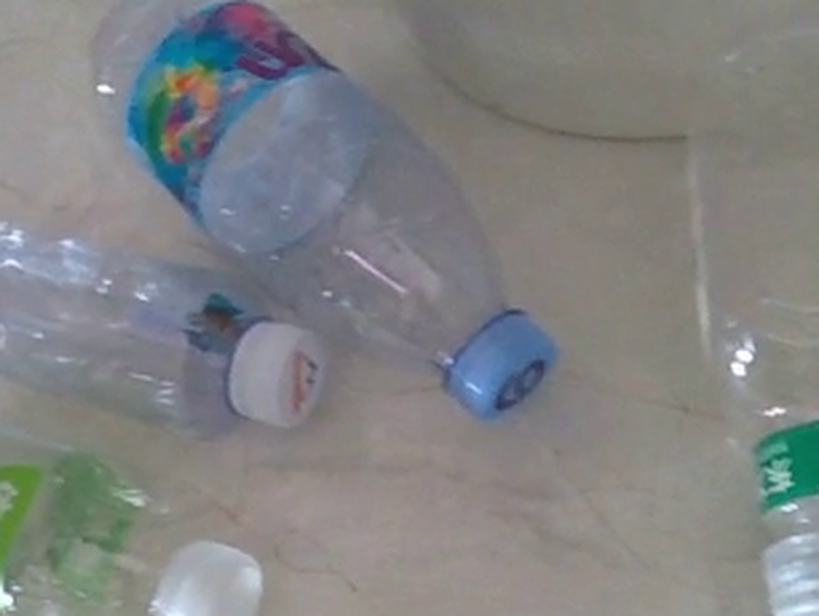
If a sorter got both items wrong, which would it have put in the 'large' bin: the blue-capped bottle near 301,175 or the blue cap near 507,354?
the blue cap
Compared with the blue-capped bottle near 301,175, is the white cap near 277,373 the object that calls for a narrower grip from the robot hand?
yes
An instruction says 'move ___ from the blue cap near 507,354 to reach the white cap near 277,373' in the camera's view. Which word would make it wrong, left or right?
right
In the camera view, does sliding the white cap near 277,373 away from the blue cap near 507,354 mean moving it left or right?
left
